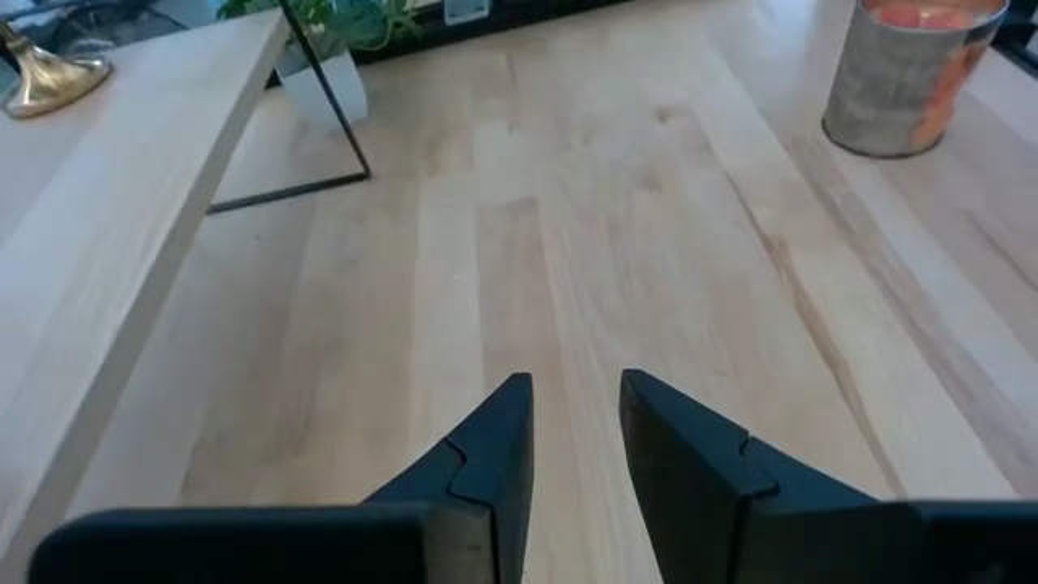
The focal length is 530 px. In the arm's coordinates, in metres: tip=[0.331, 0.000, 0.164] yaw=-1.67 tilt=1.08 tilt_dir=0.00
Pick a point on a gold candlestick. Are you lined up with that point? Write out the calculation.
Gold candlestick: at (59, 80)
Going straight down, the gripper lands: below the image
Offset right in the image ≈ -0.301 m
Offset up in the image ≈ 0.252 m
Image right, in the arm's axes = (cos(yaw), sin(yaw)) = (cos(-1.67), sin(-1.67)) = (-0.099, -0.995)
Image up, in the arm's axes = (-sin(yaw), cos(yaw)) = (0.995, -0.099)
Move = offset right · image right + offset up · image up = -0.301 · (-0.099, -0.995) + 0.252 · (0.995, -0.099) = (0.281, 0.275) m
Goal = tip + move = (0.331, 0.000) + (0.281, 0.275) = (0.612, 0.275) m
Distance to move = √(0.281² + 0.275²) = 0.393 m
Lined up (within 0.02 m)? 0.393 ≥ 0.02, so no
